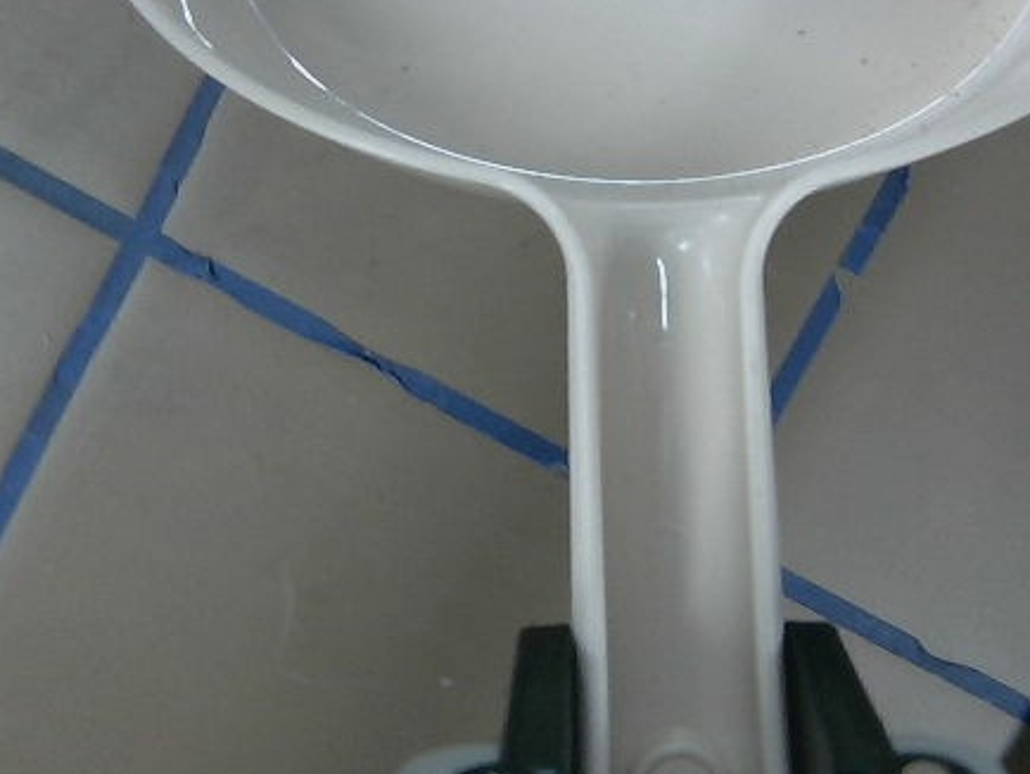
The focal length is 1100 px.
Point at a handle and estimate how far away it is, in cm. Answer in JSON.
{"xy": [675, 521], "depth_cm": 16.0}
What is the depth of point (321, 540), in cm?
40.7
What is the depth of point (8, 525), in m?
0.398
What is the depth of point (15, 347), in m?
0.390
